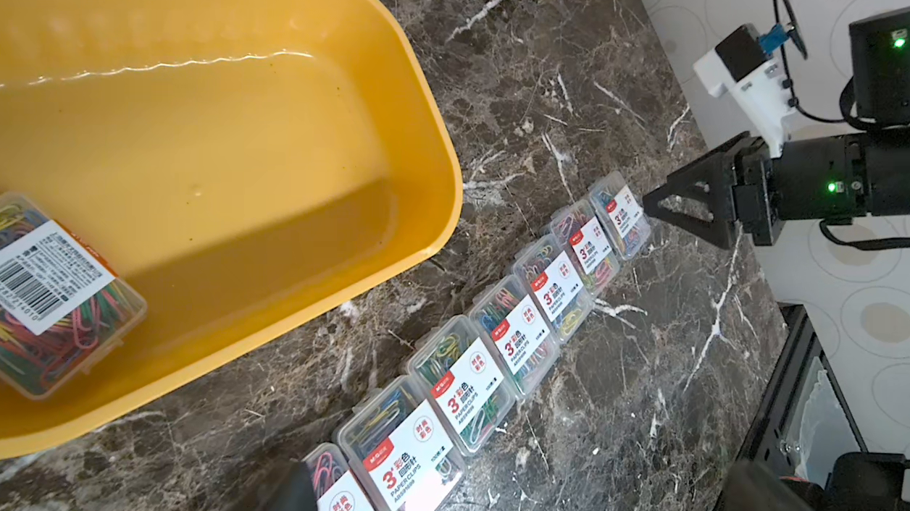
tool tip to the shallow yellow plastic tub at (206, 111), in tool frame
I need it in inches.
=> Left 6.8 inches; up 0.5 inches; forward 8.0 inches
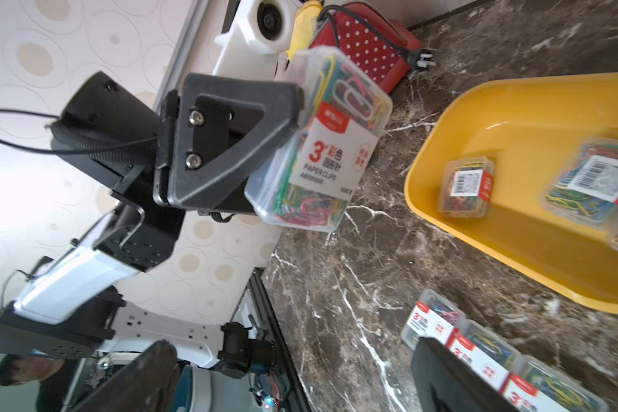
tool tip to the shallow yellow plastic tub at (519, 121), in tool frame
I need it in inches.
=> Right 10.5 inches; up 1.6 inches; forward 10.0 inches
